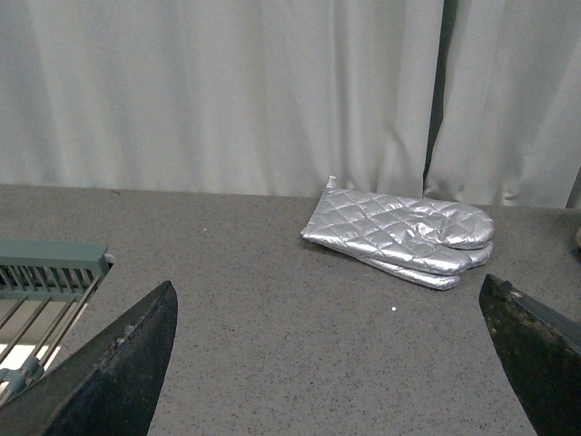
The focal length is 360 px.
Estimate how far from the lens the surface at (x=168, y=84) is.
56.1 cm
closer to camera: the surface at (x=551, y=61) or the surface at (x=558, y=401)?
the surface at (x=558, y=401)
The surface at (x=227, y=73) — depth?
54.9 cm
